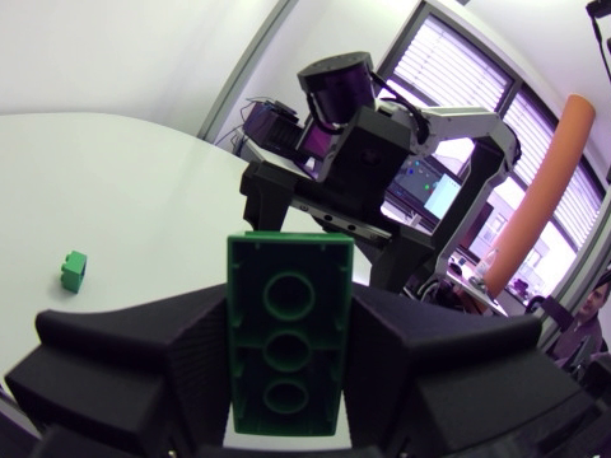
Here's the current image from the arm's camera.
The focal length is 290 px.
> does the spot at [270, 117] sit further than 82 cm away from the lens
Yep
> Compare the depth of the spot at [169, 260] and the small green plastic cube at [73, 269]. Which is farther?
The spot at [169, 260]
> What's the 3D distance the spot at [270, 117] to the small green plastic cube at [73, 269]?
Approximately 130.1 cm
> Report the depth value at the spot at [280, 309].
Approximately 8.4 cm
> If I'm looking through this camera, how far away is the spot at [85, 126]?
Approximately 51.9 cm
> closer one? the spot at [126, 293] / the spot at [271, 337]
The spot at [271, 337]
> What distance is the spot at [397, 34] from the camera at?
Approximately 188.3 cm
